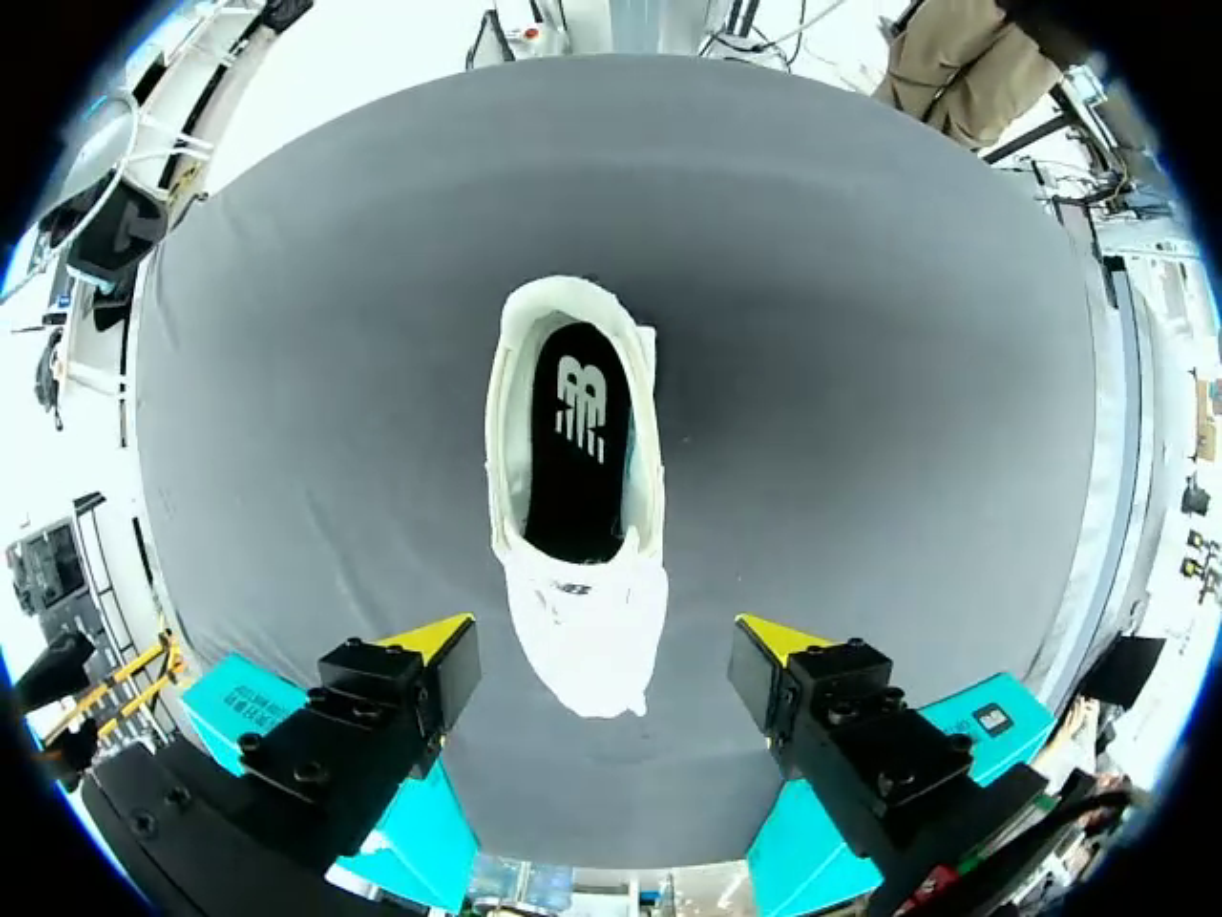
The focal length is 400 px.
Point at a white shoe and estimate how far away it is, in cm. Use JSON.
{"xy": [569, 421], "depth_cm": 22.9}
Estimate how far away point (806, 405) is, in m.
0.259
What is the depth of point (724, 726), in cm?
31.2
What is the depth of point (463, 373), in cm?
26.7
